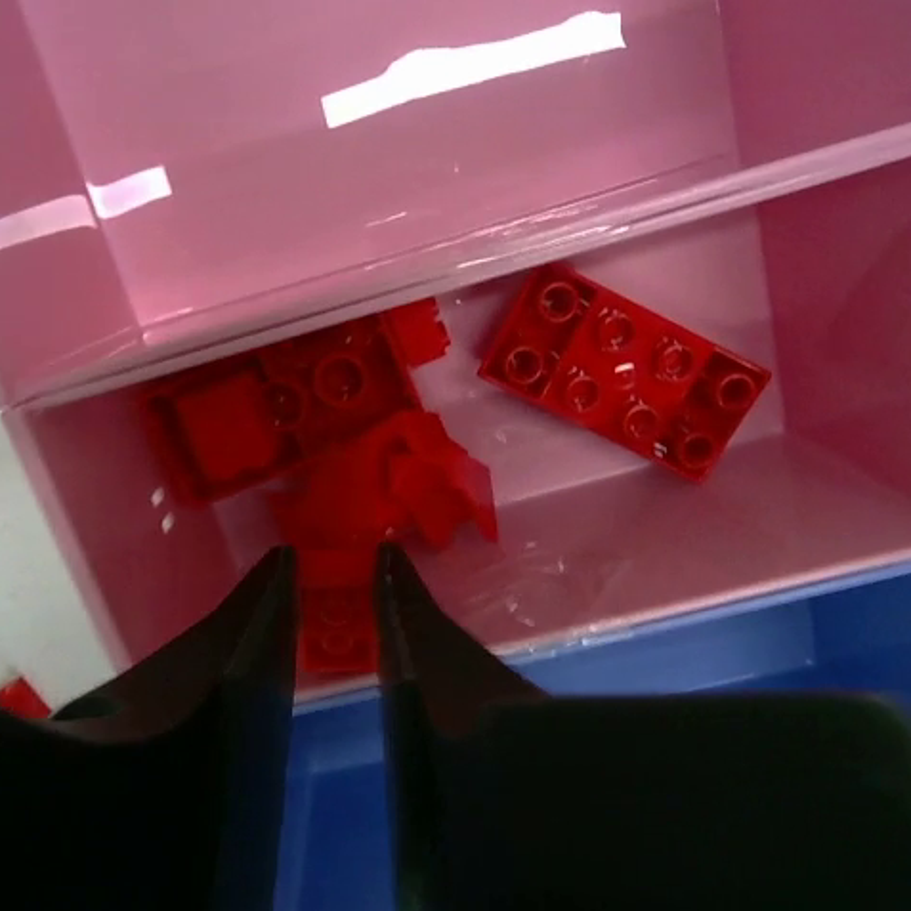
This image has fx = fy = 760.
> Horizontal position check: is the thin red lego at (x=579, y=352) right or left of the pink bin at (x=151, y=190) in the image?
right
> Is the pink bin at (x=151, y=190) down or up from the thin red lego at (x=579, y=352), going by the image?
up
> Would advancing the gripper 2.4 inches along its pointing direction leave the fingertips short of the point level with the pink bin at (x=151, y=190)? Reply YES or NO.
YES
